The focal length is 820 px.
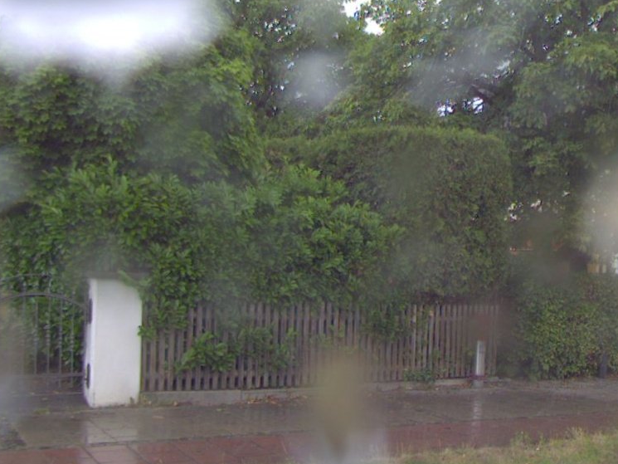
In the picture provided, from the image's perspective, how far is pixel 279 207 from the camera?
32.0 feet

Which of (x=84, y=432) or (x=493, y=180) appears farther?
(x=493, y=180)

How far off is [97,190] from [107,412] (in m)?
2.18

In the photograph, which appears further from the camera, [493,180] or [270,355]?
[493,180]

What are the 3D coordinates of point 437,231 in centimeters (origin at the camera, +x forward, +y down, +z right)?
(1075, -1, 171)

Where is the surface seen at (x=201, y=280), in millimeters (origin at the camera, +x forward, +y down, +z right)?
(9007, 522, -1169)

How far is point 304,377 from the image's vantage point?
984 cm

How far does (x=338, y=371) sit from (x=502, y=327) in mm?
3359

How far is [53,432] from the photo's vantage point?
28.8ft

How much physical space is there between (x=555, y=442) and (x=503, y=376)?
14.4ft

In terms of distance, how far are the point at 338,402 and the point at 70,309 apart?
3.34 meters

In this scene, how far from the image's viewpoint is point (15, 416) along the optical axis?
25.3 feet

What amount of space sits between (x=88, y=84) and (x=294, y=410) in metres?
4.07

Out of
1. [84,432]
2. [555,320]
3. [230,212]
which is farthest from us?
[555,320]

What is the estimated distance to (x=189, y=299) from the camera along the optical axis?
8.95m

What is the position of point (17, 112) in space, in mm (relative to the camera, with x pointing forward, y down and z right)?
(8329, -1111, -2852)

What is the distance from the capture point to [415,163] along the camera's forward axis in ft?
34.0

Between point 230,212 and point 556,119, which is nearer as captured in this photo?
point 230,212

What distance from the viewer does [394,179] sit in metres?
10.7

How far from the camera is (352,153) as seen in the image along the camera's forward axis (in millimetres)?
11117

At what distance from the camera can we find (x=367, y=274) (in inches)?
403

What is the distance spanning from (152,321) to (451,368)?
456cm

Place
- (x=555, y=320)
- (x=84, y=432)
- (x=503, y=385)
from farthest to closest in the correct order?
(x=555, y=320), (x=503, y=385), (x=84, y=432)
